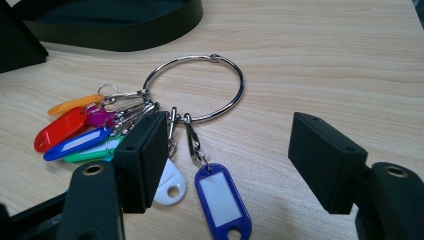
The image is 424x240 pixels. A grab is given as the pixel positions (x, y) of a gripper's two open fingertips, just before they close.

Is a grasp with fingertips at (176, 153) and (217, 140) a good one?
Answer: Yes

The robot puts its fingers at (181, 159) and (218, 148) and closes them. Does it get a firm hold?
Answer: Yes

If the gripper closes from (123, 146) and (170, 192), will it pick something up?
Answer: No

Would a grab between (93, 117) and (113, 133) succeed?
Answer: No

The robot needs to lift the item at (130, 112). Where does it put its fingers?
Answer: [[119, 109], [143, 123]]

